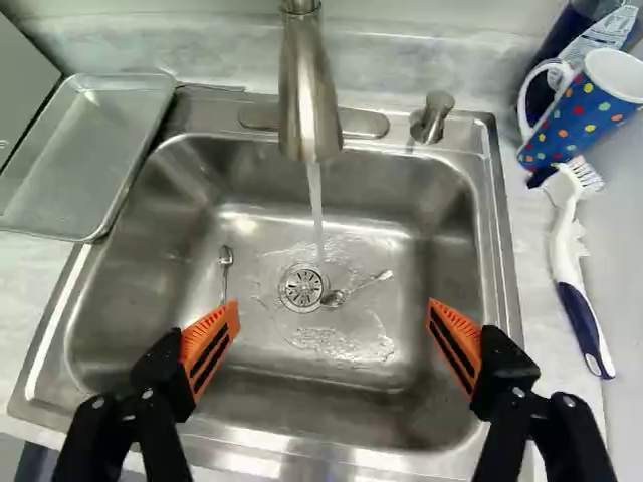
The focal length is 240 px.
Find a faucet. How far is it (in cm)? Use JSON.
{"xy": [311, 138], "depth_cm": 17.7}
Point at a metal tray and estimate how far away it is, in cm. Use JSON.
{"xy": [70, 173], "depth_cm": 38.9}
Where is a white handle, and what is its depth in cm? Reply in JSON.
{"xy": [548, 65], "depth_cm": 27.8}
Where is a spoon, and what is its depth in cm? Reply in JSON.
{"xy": [336, 298], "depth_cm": 52.7}
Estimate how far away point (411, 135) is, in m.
0.404
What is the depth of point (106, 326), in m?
0.353
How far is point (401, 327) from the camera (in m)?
0.493
